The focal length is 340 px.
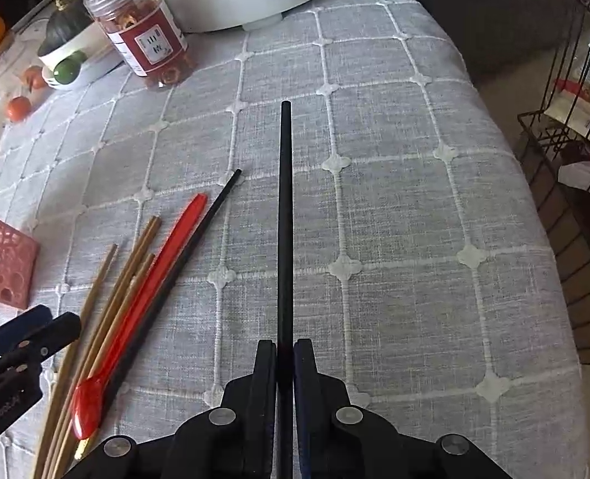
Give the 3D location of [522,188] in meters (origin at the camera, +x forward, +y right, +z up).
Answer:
(0.178, 0.143, 0.034)

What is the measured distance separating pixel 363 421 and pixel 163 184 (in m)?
0.219

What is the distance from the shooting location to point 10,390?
0.097 metres

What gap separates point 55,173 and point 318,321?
30.5 centimetres

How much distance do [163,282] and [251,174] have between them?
9.1cm

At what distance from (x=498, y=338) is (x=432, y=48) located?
0.234 metres

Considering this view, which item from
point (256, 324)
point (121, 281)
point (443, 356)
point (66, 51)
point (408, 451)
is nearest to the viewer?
point (408, 451)

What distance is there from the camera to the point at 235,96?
0.854 feet

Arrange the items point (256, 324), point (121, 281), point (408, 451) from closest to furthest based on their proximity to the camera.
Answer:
point (408, 451) → point (256, 324) → point (121, 281)

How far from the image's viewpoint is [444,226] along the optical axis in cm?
17.9

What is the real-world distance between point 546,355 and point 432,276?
0.078 metres

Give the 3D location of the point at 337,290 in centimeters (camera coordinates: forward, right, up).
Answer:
(17.8, 2.3, -2.7)

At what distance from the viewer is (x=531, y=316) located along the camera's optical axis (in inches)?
5.68

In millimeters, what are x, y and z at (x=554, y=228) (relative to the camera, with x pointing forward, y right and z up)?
(307, 295, 18)

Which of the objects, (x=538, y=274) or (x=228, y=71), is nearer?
(x=538, y=274)

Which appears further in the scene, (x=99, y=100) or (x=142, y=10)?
(x=99, y=100)

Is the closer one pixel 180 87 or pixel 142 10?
pixel 142 10

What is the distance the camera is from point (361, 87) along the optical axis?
0.234m

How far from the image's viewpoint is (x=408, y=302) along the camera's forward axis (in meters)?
0.166

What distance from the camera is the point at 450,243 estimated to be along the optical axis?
17.3 centimetres

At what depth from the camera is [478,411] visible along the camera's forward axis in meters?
0.132

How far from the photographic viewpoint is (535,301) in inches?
5.79
